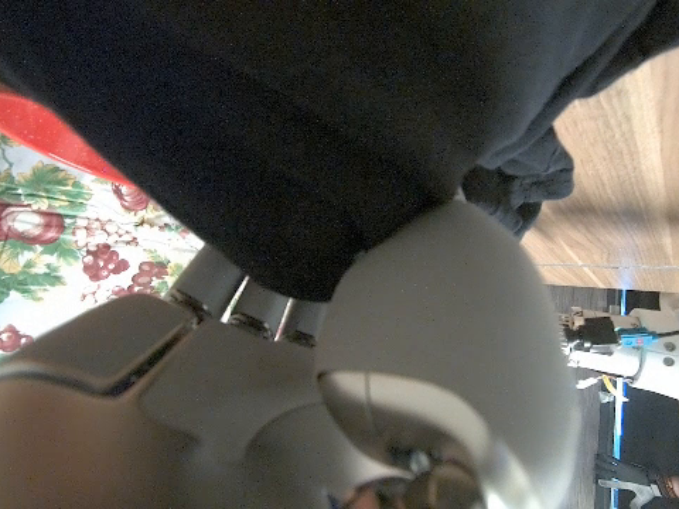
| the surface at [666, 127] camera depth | 0.20 m |
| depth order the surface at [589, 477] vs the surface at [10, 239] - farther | The surface at [589, 477] |
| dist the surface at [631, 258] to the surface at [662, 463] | 1.43 m |
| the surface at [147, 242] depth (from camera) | 0.57 m |
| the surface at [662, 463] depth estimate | 1.25 m |
